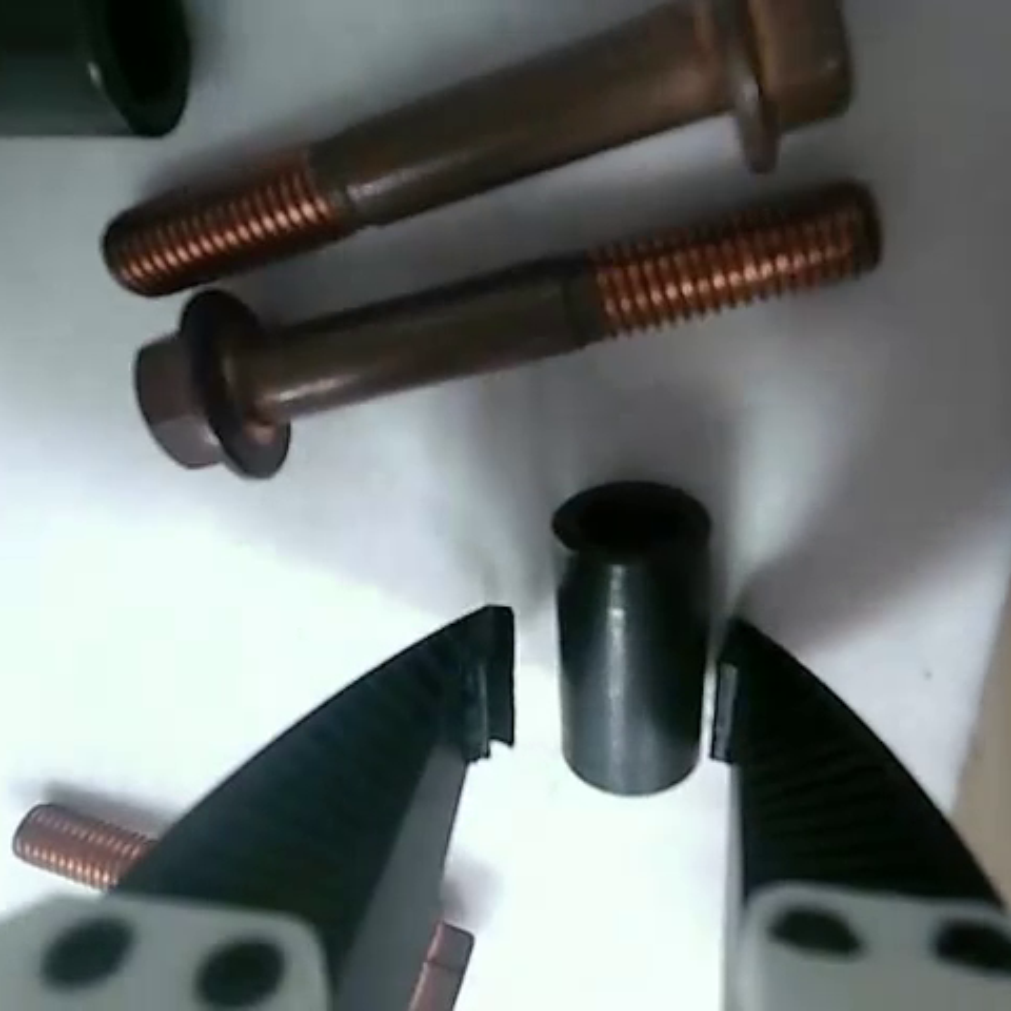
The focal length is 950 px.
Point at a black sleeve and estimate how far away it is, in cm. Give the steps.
Location: (635, 632)
Edges: (559, 638), (708, 638)
Apparent span = 708 − 559 = 149 px
True span ≈ 1.9 cm
Distance = focal length × true span ÷ apparent span = 950 × 1.9 ÷ 149 = 12.1 cm
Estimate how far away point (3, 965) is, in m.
0.070
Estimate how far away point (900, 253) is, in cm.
9.9
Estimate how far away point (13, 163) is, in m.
0.107
